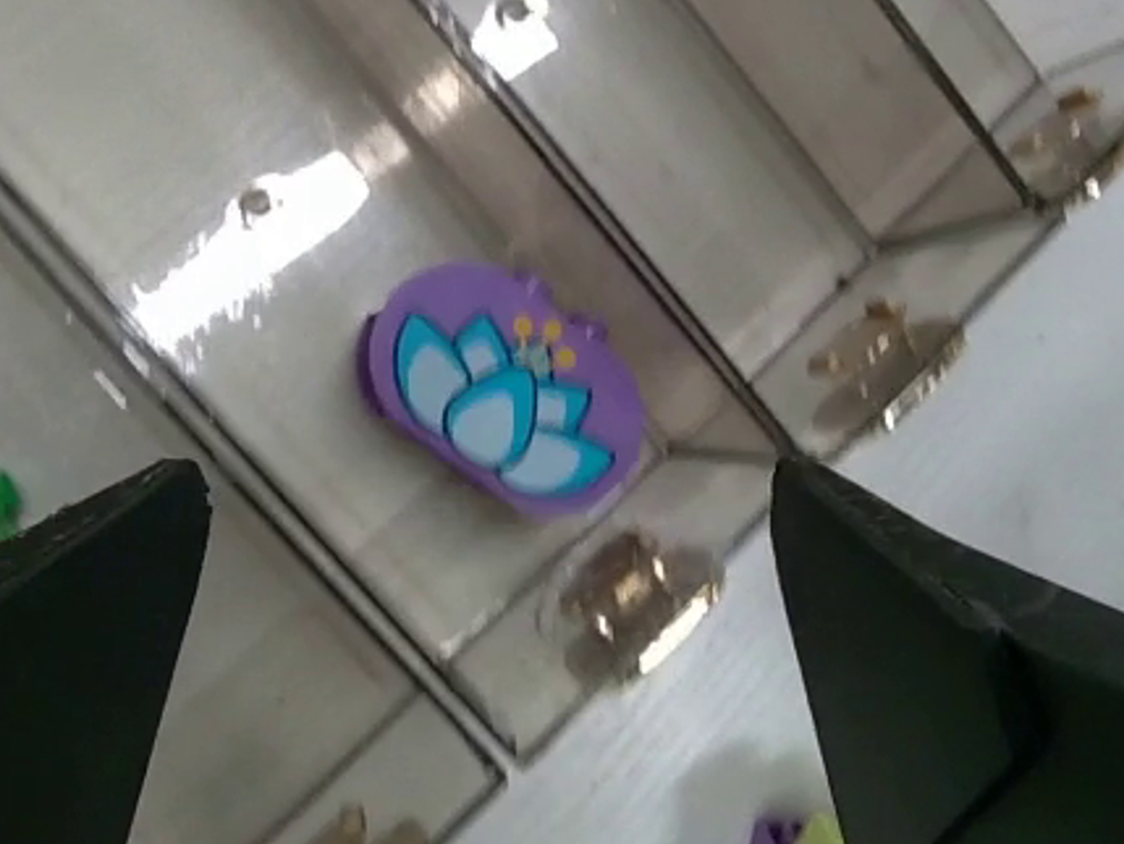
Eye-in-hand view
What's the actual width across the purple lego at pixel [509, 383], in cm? Approximately 3.9 cm.
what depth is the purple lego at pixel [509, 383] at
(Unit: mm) Approximately 214 mm.
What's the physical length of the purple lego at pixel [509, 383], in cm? Approximately 6.4 cm.
